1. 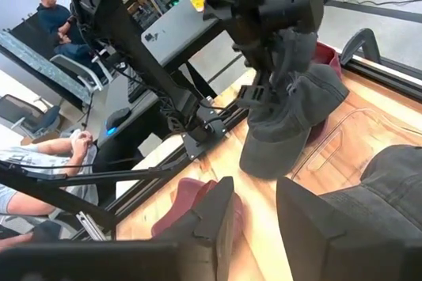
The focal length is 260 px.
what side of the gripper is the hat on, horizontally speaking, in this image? right
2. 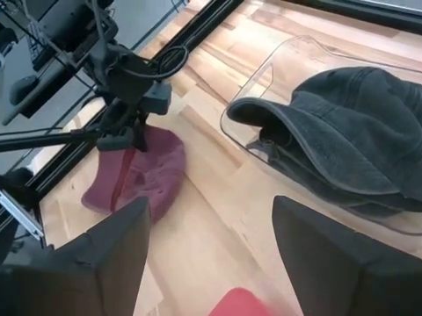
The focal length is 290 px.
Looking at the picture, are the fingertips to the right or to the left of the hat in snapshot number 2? right
